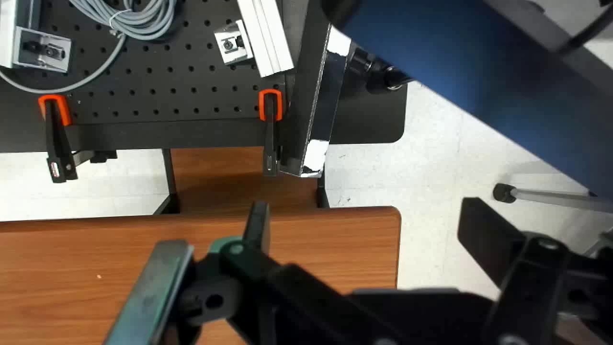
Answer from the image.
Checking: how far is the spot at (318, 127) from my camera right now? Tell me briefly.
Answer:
Estimated at 44.0 centimetres.
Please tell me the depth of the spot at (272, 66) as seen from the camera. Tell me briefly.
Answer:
Looks like 42.8 centimetres.
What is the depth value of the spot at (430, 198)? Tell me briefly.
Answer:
Roughly 125.6 centimetres from the viewpoint.
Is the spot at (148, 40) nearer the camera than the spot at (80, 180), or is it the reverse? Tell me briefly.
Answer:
It's the spot at (148, 40).
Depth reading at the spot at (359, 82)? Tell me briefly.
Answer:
It's about 45.4 centimetres away.
